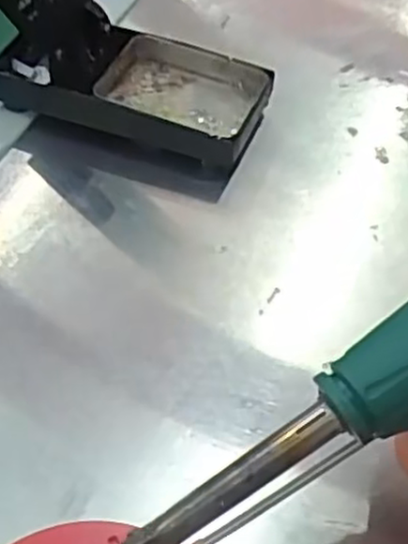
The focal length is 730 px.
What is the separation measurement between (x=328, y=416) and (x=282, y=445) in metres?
0.017

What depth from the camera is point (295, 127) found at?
469mm

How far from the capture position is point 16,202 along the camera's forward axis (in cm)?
42.2

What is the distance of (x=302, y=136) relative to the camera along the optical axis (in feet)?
1.526

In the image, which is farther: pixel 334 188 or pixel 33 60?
pixel 33 60

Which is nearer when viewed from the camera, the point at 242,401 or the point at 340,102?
the point at 242,401

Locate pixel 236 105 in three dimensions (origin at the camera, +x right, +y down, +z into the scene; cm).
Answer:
(2.0, -10.3, 47.3)

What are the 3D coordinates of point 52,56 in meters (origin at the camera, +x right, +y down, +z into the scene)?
(-0.094, -0.132, 0.464)

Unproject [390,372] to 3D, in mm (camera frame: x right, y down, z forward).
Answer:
(58, 31, 226)

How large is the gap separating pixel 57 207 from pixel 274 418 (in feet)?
0.595

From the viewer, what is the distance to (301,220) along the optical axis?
42.1cm

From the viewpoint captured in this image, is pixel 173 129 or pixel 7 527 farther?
pixel 173 129

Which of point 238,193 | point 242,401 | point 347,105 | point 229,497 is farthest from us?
point 347,105

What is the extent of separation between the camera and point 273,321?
0.377 meters

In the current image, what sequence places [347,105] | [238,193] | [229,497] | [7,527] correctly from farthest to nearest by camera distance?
1. [347,105]
2. [238,193]
3. [7,527]
4. [229,497]

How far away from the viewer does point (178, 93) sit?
1.545 ft

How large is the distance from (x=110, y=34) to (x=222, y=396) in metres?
0.258

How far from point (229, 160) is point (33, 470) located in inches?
8.38

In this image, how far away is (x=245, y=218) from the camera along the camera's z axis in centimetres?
42.1

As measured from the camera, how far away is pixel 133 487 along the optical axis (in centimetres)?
30.7

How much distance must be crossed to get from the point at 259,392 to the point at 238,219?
0.380 feet

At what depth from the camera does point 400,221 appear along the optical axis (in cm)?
42.1

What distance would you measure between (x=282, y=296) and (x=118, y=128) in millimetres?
149
